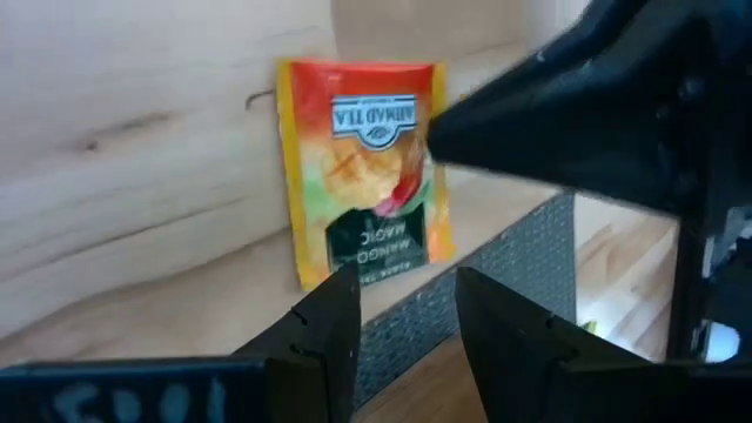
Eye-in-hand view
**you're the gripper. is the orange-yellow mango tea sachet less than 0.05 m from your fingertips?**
yep

